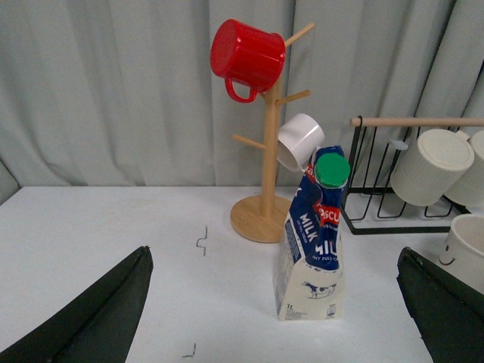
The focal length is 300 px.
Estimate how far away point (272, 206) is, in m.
0.51
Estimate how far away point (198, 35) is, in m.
0.45
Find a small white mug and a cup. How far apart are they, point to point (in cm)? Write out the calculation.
Small white mug: pixel (439, 156), depth ≈ 40.8 cm
Cup: pixel (247, 56), depth ≈ 34.3 cm
Offset across the image ≈ 28.4 cm
Depth offset = 40.8 − 34.3 = 6.5 cm
Distance = √(offset across the image² + depth offset²) = √(28.4² + 6.5²) = 29.1 cm
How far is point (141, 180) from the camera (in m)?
0.62
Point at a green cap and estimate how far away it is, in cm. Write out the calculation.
Position in the image: (331, 170)
Edge pixels: (315, 170), (349, 170)
Apparent span = 349 − 315 = 34 px
True span ≈ 2.9 cm
Distance from the camera = focal length × true span / apparent span = 300 × 2.9 / 34 = 25.6 cm
